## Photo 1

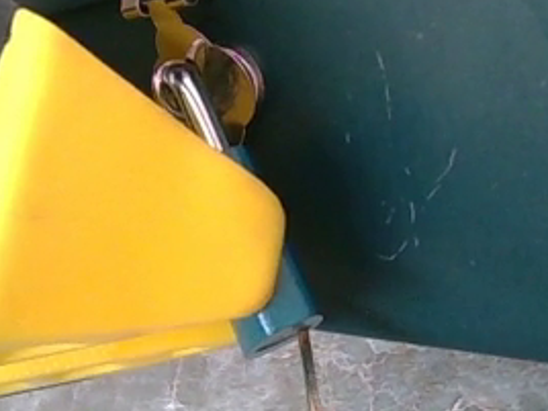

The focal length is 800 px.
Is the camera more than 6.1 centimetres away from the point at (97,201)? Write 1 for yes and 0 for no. 1
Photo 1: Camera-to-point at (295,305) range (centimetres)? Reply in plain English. From where the picture was taken, the point at (295,305) is about 10.0 centimetres away.
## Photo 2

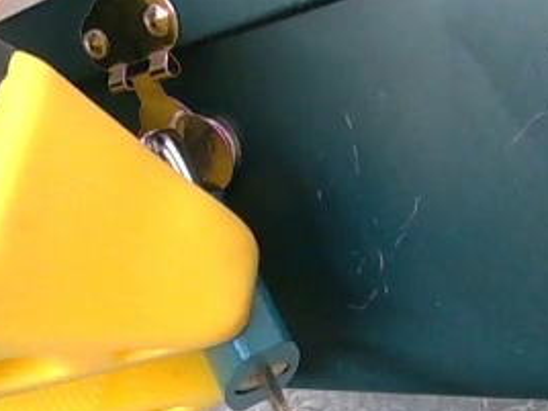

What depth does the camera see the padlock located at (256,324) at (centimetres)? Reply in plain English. In camera coordinates, the padlock located at (256,324) has a depth of 10.2 centimetres.
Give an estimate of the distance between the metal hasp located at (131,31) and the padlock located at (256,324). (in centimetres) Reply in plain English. The direct distance between the metal hasp located at (131,31) and the padlock located at (256,324) works out to 4.7 centimetres.
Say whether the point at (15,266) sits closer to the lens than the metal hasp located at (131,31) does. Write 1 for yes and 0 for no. 1
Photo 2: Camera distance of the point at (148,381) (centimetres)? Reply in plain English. From where the picture was taken, the point at (148,381) is about 10.8 centimetres away.
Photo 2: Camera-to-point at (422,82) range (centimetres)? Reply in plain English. Relative to the camera, the point at (422,82) sits at a depth of 9.3 centimetres.
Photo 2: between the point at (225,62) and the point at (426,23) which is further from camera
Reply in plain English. In terms of distance to the camera, between the point at (225,62) and the point at (426,23) the larger belongs to the point at (225,62).
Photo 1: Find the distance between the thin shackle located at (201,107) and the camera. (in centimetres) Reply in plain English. The camera's distance to the thin shackle located at (201,107) comes out to 10.1 centimetres.
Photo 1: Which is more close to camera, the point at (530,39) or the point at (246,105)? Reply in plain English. In the depth comparison of the point at (530,39) and the point at (246,105), the closer one is the point at (530,39).
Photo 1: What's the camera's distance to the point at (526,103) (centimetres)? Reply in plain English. Relative to the camera, the point at (526,103) sits at a depth of 8.5 centimetres.
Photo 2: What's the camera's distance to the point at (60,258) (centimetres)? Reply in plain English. The depth of the point at (60,258) is 8.5 centimetres.
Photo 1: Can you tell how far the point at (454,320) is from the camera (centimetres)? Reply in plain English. The camera's distance to the point at (454,320) comes out to 10.3 centimetres.
